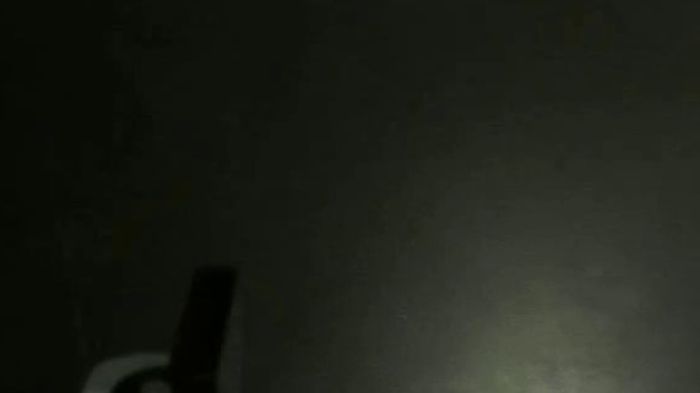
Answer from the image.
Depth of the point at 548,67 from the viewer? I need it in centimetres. 44.9 centimetres
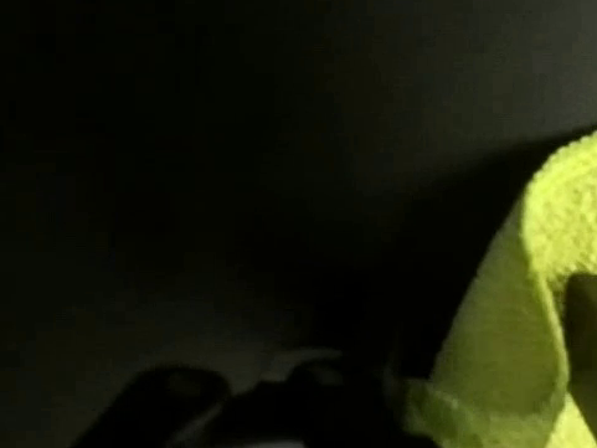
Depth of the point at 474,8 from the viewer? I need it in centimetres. 16.2 centimetres
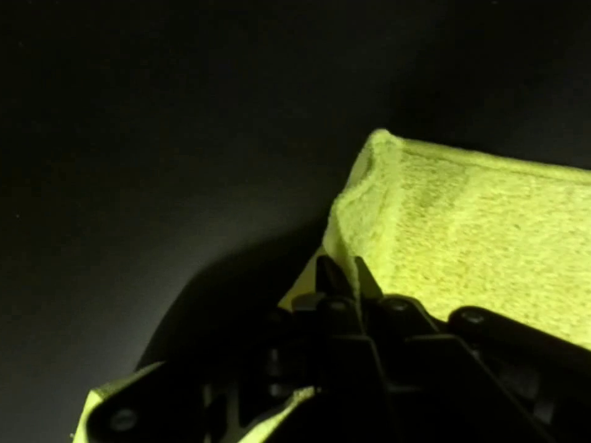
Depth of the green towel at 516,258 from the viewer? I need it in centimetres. 19.1 centimetres
